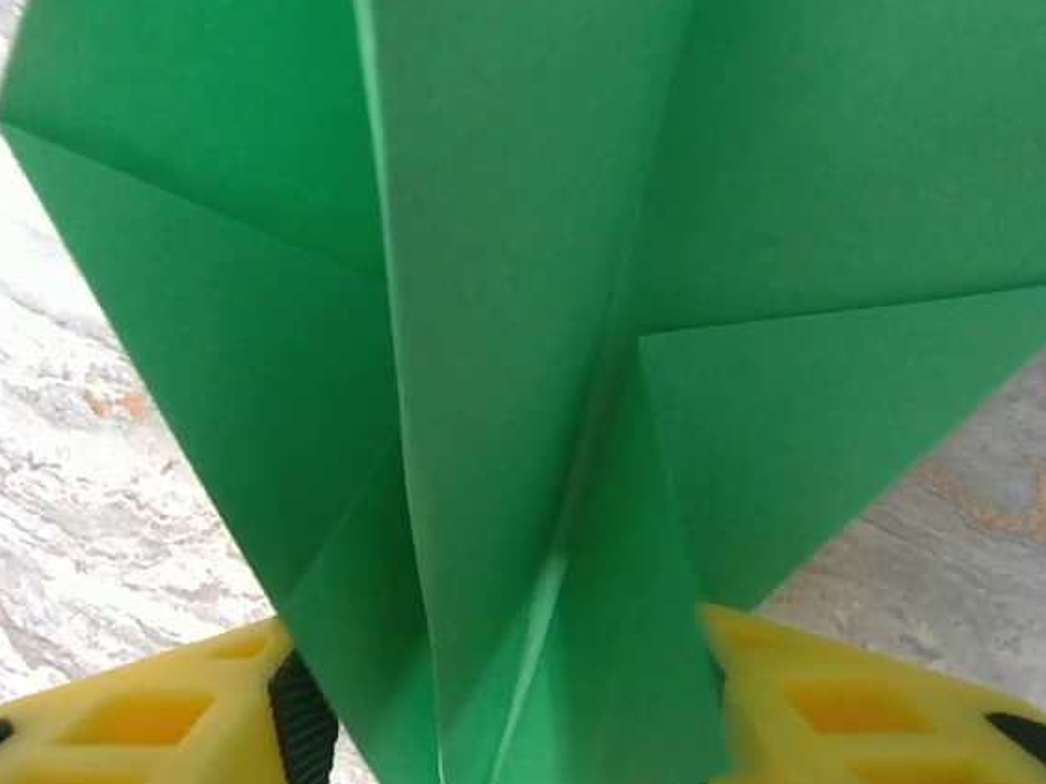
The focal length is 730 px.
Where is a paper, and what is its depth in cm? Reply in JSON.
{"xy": [547, 264], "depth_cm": 7.3}
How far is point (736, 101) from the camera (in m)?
0.081
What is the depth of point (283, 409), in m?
0.084
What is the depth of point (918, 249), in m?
0.082
